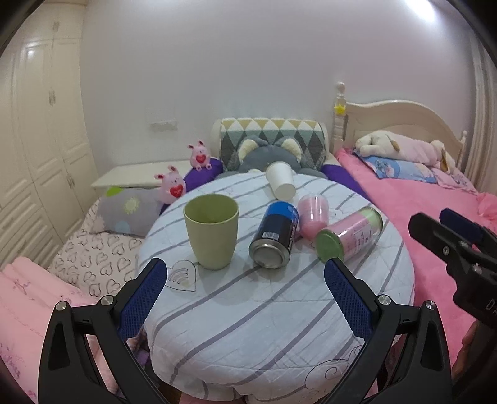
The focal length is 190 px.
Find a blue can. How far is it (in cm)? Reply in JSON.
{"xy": [270, 249], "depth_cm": 26.6}
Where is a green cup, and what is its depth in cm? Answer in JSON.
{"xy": [211, 216], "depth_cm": 30.1}
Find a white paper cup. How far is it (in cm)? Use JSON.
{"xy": [278, 173], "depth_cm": 46.2}
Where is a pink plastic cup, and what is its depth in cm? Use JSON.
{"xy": [313, 206], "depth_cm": 33.9}
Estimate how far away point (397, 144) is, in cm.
92.2
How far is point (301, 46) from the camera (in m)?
0.882
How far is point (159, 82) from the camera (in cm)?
110.9
